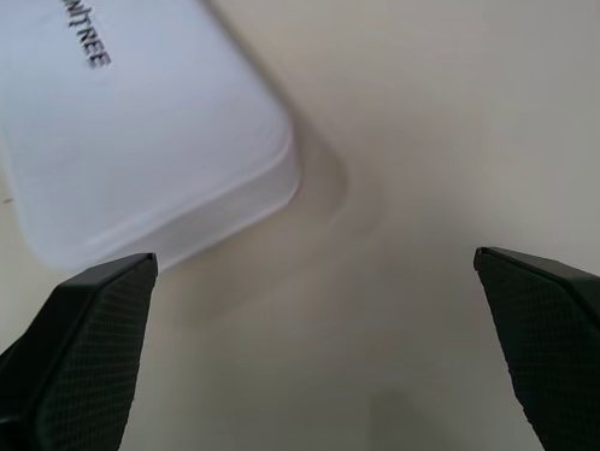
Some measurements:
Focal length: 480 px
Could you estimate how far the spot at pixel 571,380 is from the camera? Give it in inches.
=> Close to 2.8 inches.
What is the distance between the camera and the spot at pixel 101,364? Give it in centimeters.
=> It's 7.0 centimeters away.
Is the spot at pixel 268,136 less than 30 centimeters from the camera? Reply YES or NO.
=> YES.
